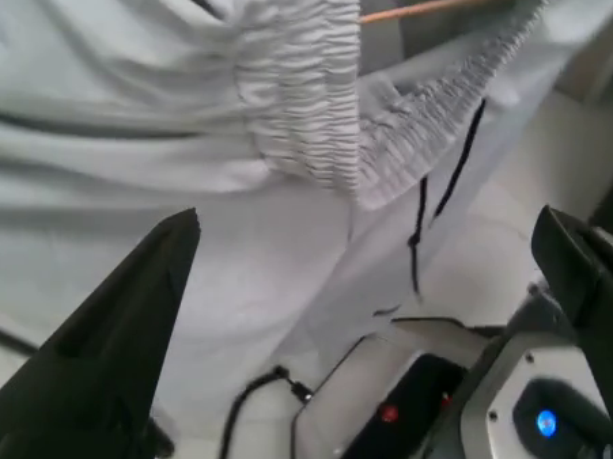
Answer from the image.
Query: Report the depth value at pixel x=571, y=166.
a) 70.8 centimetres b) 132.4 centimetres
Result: b)
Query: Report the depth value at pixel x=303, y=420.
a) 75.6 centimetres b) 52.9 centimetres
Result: a)
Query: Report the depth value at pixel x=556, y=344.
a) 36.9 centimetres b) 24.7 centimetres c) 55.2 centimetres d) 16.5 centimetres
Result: a)
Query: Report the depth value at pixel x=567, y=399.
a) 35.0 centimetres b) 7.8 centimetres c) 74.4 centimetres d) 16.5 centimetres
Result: a)
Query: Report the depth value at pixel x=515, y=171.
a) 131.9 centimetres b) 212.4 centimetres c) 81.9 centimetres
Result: a)
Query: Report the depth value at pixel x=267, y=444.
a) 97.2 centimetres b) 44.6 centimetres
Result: a)
